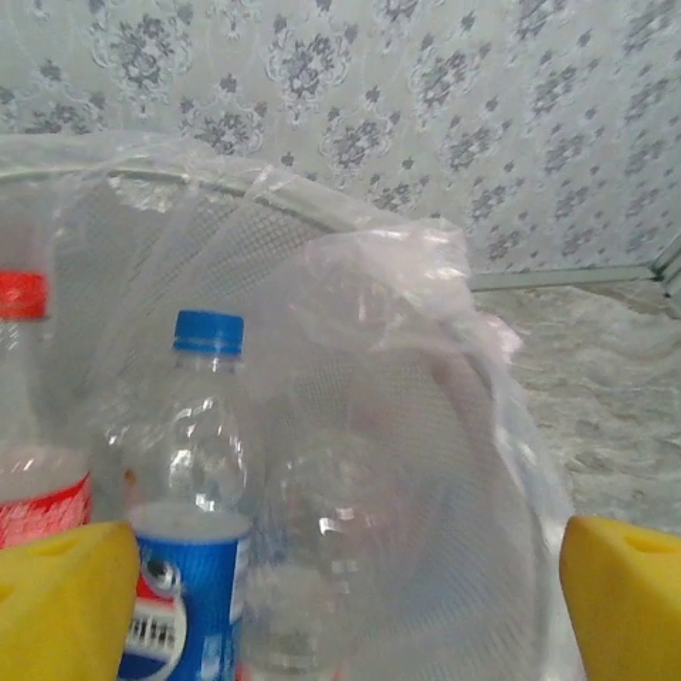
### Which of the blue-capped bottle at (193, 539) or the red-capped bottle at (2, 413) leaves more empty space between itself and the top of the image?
the blue-capped bottle

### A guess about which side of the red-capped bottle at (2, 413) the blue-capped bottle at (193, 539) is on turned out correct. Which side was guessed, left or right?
right

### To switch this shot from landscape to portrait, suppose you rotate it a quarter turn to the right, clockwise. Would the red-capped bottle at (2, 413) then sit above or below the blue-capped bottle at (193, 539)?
above

